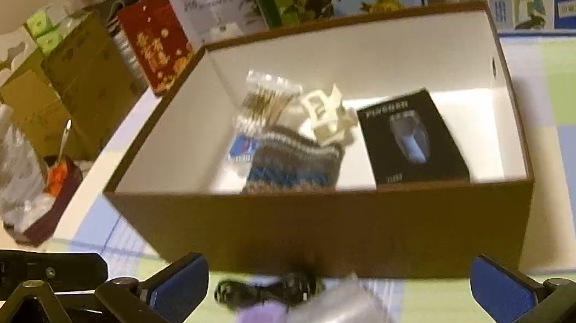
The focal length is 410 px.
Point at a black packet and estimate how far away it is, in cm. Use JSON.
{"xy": [409, 142], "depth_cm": 36.9}
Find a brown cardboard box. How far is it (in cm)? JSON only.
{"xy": [83, 82], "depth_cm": 109.7}
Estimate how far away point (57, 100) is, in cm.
98.7
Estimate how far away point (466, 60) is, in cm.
43.3
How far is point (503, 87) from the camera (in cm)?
31.9
